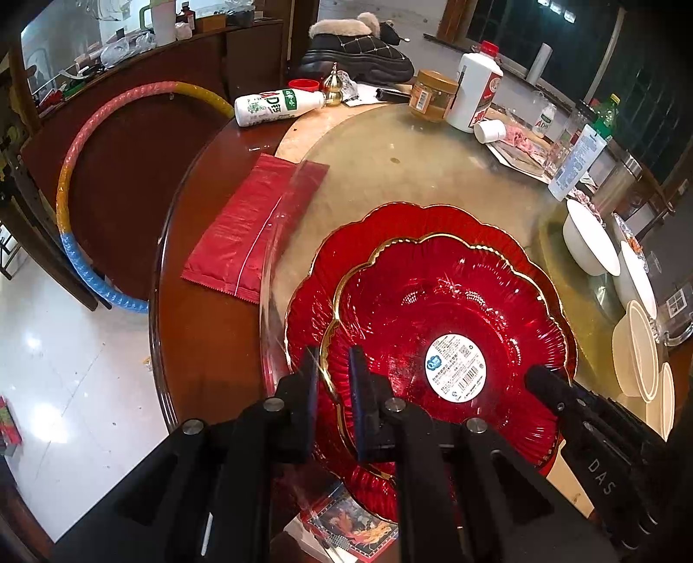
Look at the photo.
<question>How far from the camera would you say the point at [460, 276] is? I need it in inches.</question>
<answer>7</answer>
<question>If I'm looking through this camera, how far away is the point at [329, 422]? I need it in inches.</question>
<answer>4</answer>
<question>What's the camera's distance to the point at [129, 354]? I need it in inches.</question>
<answer>32</answer>
<question>Check if the point at [451, 410] is closer to camera than the point at [214, 149]. (yes/no)</question>
<answer>Yes</answer>
<question>I'm trying to figure out if the point at [184, 97] or the point at [492, 164] is closer to the camera. Which?</question>
<answer>point at [492, 164]</answer>
<question>Estimate the distance that separates the point at [329, 422] and the point at [129, 354]. I need it in inches.</question>
<answer>44</answer>
